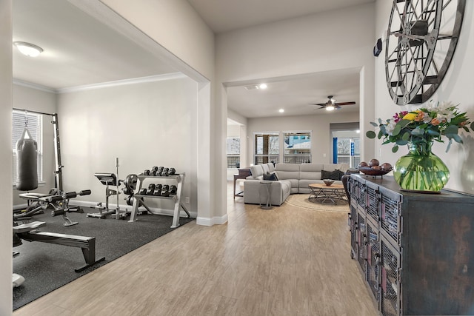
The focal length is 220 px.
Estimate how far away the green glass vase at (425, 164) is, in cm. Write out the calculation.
Endpoints: (393, 170), (449, 170)
Real span: about 31.5 cm
Span in the image = 449 - 393 = 56 px
Distance from the camera = focal length * real span / span in the image = 220 * 31.5 / 56 = 123.8 cm
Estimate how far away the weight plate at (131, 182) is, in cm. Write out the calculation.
Endpoints: (132, 173), (132, 189)
Real span: about 32.4 cm
Span in the image = 189 - 173 = 16 px
Distance from the camera = focal length * real span / span in the image = 220 * 32.4 / 16 = 445.5 cm
